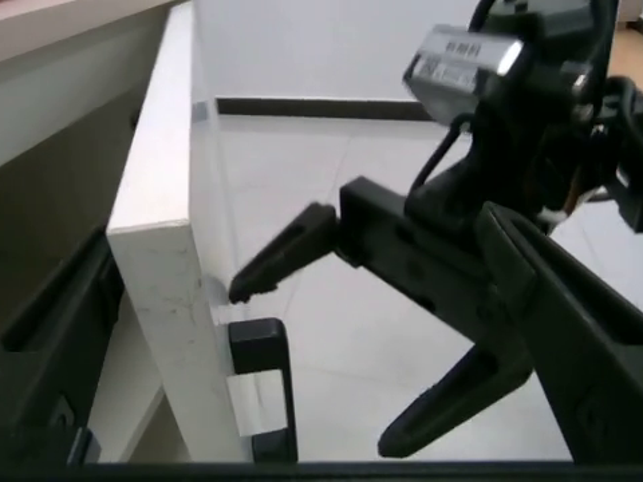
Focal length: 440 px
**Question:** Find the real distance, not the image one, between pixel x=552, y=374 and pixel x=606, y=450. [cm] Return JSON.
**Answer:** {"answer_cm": 2}

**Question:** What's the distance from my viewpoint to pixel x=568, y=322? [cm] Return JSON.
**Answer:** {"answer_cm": 9}

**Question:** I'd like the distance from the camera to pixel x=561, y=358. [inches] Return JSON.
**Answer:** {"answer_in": 4}

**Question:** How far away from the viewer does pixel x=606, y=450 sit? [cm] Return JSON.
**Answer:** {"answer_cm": 8}

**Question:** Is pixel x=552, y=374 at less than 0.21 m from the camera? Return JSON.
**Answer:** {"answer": true}

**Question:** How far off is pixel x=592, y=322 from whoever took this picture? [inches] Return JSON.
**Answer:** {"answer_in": 3}

